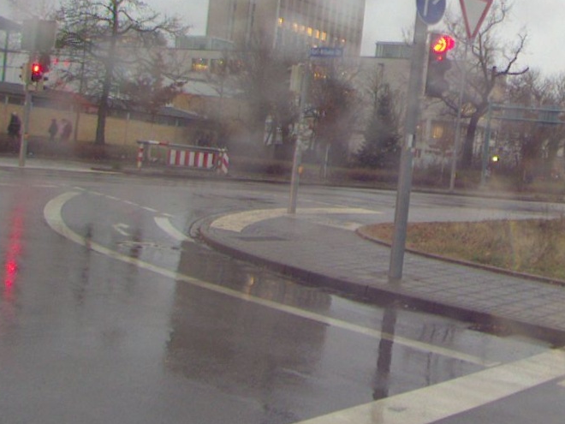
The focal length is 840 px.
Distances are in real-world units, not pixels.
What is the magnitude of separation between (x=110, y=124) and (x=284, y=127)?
536 inches

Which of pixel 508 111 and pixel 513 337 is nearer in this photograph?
pixel 513 337

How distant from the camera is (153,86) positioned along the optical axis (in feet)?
153

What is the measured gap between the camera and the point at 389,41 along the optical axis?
11.2 metres

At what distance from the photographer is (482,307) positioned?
9.46m

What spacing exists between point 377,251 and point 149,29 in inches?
1860

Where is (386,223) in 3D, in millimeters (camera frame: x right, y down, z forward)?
(2160, 234, 17329)

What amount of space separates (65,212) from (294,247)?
4471mm

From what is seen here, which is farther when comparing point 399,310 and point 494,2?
point 494,2

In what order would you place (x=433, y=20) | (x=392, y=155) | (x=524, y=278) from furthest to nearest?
(x=392, y=155) → (x=524, y=278) → (x=433, y=20)

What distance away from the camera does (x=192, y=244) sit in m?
13.6

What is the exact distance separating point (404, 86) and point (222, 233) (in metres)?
4.82

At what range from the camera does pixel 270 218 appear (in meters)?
17.3

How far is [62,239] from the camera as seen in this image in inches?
491

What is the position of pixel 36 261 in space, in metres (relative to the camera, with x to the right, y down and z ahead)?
(-2.74, 0.53, 10.34)

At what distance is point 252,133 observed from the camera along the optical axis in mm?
75829

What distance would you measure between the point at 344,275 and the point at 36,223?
5.13m

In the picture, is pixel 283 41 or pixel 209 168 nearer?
pixel 209 168

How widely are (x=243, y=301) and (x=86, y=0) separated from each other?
162 feet

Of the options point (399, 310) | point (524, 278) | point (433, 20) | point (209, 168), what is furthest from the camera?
point (209, 168)

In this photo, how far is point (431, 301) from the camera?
32.0ft

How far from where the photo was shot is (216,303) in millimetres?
8805

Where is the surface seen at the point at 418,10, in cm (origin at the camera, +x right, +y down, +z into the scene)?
(175, -250, 1068)
